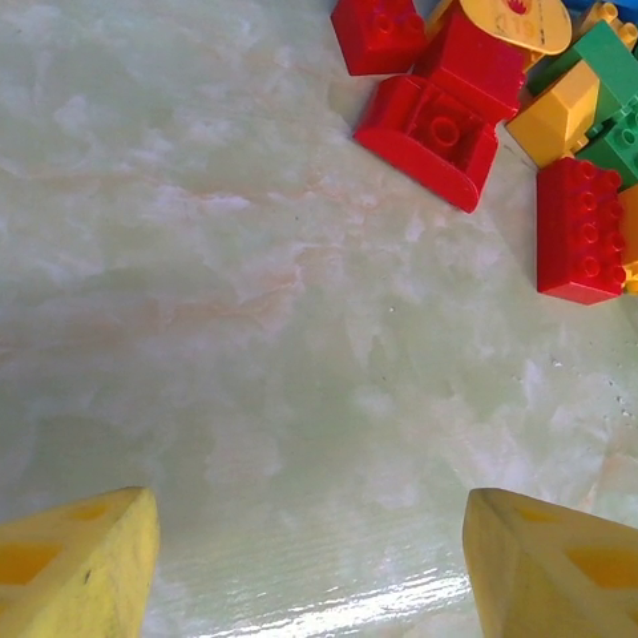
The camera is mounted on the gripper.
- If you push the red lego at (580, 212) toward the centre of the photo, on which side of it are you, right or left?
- Right.
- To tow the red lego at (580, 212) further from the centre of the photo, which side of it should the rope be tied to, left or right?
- Right.
